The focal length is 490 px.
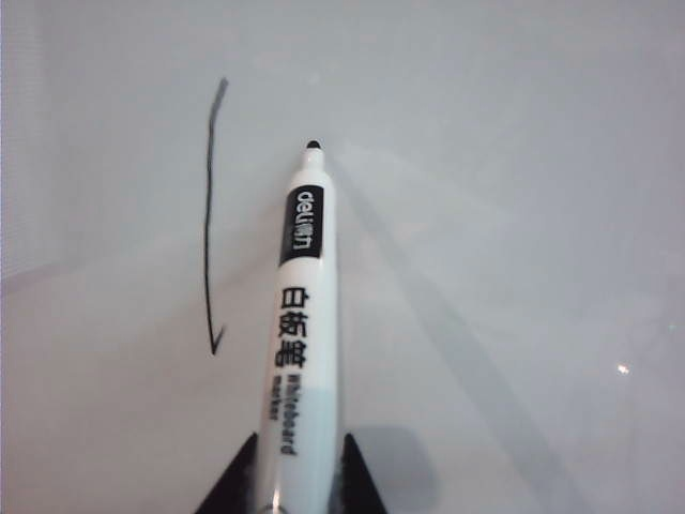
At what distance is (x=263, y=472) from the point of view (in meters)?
0.089

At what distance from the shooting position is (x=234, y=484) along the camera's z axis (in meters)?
0.085

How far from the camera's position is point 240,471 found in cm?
8.7

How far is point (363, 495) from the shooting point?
0.260 feet

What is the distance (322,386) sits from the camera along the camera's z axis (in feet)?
0.331
